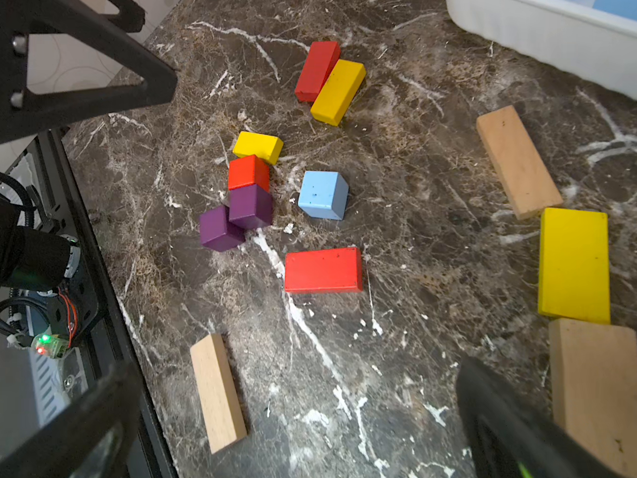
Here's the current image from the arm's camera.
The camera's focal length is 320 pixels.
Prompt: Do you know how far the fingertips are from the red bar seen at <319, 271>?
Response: 15.8 cm

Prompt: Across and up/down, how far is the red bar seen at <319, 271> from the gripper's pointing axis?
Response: 1.6 cm right and 7.6 cm down

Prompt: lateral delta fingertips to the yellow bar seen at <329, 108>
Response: 2.8 cm right

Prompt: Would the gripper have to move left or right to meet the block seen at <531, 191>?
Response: Right

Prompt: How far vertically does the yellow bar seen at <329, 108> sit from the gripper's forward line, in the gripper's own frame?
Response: 1.7 cm up

